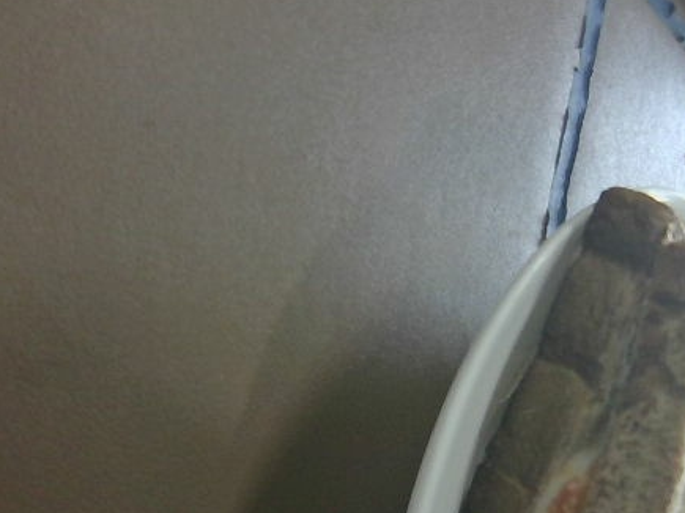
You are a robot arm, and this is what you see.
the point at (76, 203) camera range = 11.9cm
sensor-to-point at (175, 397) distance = 13.0cm
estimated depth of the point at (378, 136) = 16.3cm
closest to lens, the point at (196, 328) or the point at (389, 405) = The point at (196, 328)
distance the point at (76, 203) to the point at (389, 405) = 8.3cm
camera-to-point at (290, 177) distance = 14.7cm
